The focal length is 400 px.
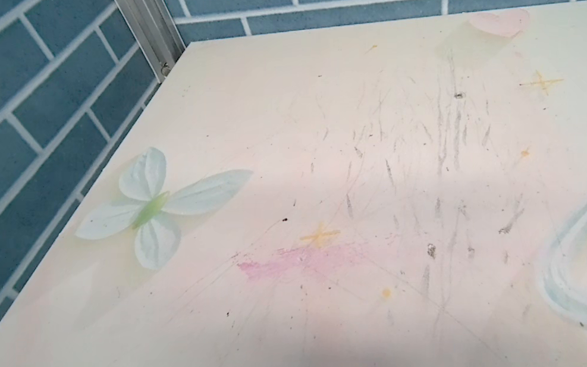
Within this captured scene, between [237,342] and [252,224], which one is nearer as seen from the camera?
[237,342]

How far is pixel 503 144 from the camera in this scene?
0.243 m

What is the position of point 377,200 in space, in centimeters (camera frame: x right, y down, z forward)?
(5.3, 1.1, 24.1)

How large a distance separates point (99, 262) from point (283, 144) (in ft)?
0.448

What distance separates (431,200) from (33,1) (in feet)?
1.205

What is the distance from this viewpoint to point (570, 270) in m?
0.176

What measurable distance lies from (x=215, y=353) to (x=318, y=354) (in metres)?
0.053

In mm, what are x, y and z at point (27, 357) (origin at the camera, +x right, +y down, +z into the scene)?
(-139, 87, 240)

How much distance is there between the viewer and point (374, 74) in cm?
34.4

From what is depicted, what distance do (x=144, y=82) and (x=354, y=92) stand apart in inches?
10.45

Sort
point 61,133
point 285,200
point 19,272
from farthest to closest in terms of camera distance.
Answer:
1. point 61,133
2. point 19,272
3. point 285,200

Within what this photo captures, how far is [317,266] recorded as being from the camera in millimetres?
222

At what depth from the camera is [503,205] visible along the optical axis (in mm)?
212

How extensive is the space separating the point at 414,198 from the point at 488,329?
3.36 inches

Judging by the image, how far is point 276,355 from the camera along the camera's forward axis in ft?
0.643

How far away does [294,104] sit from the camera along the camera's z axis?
13.53 inches

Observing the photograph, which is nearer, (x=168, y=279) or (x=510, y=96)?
(x=168, y=279)

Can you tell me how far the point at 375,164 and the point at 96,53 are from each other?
12.61 inches

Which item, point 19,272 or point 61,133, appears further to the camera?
point 61,133

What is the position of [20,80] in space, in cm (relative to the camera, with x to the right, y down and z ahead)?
(-21.4, -7.7, 36.9)

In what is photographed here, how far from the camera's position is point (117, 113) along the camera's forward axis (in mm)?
453

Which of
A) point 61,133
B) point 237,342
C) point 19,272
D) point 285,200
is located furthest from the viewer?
point 61,133

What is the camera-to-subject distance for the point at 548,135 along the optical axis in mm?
237
